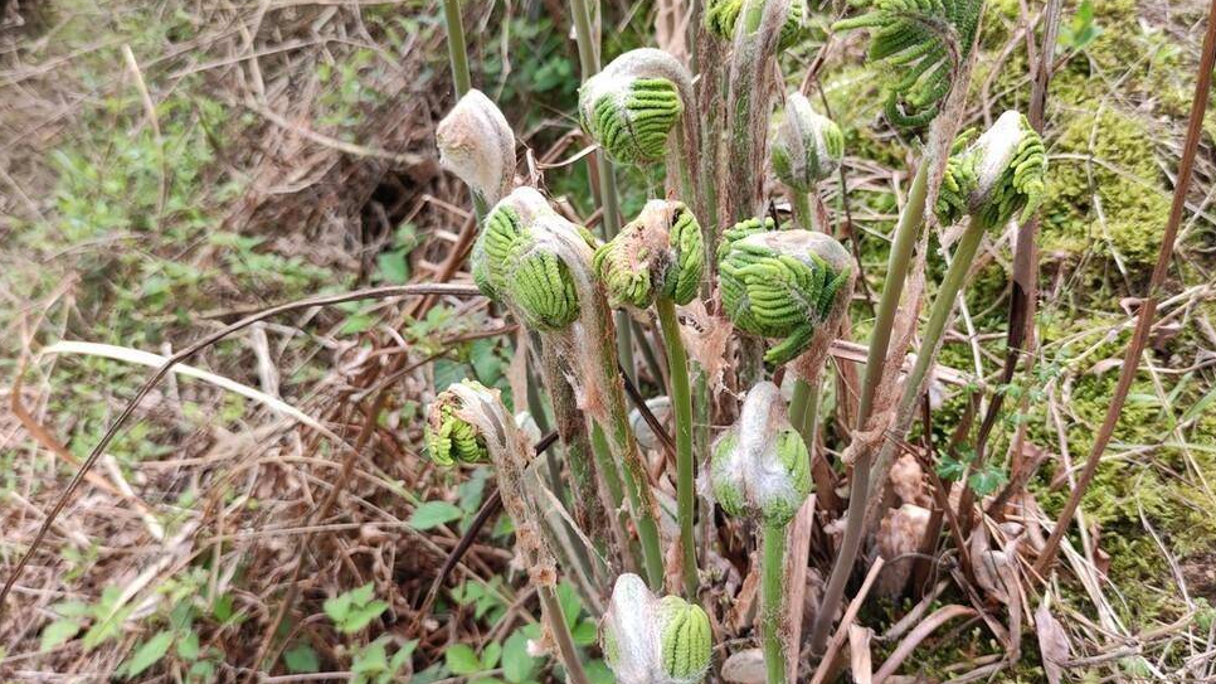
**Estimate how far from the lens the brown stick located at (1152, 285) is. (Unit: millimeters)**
584mm.

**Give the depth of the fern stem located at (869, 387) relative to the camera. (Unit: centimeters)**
63.1cm.

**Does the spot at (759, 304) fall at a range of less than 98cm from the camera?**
Yes.

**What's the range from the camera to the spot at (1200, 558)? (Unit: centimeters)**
82.2cm.

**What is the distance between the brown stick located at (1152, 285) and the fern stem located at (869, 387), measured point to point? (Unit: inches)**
5.8in.

